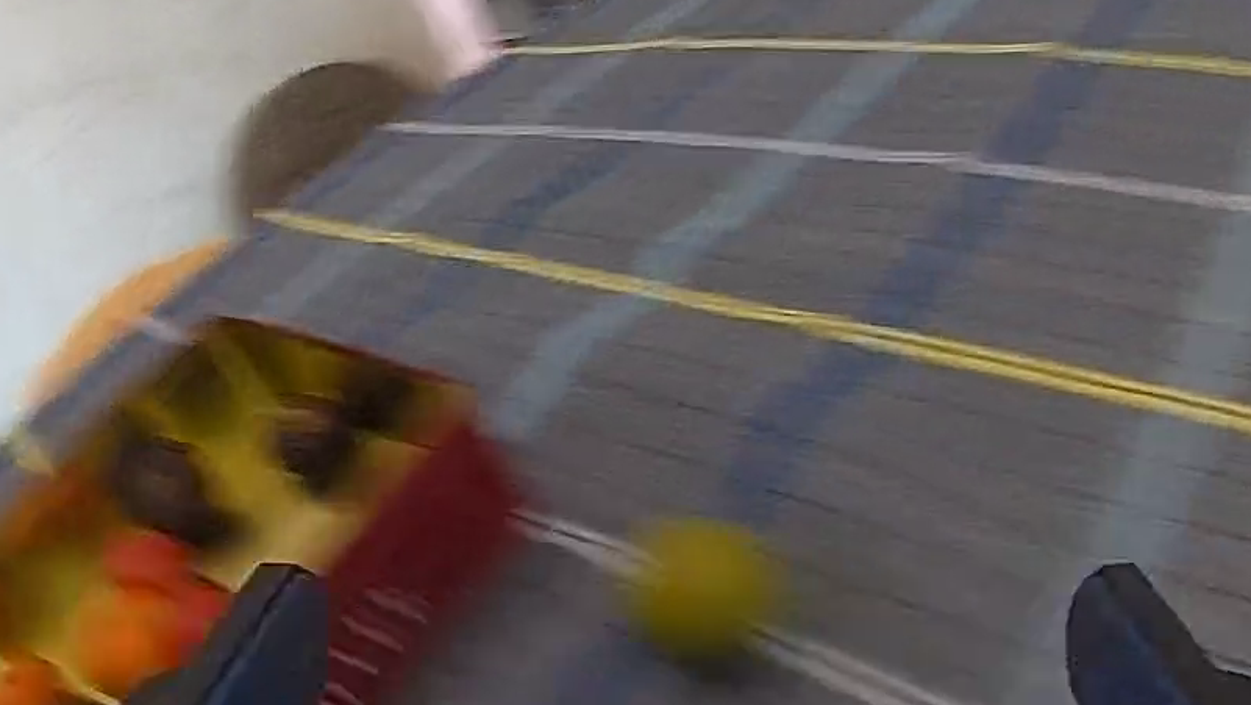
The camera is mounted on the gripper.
Width of the yellow-green fruit please. I need it in centimeters. approx. 3.5 cm
Tell me the distance between the camera and the yellow-green fruit. I need it in centimeters. approx. 21.0 cm
